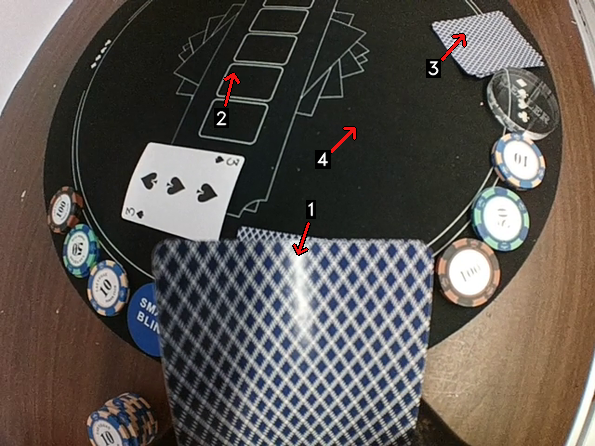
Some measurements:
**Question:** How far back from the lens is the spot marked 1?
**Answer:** Maybe 6.3cm.

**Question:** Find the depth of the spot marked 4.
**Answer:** Looks like 19.5cm.

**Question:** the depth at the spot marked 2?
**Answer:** Depth: 21.8cm.

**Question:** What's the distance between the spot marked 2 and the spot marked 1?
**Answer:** They're about 20.8cm apart.

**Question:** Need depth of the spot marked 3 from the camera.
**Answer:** 19.9cm.

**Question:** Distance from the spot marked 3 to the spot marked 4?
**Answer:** Around 13.4cm.

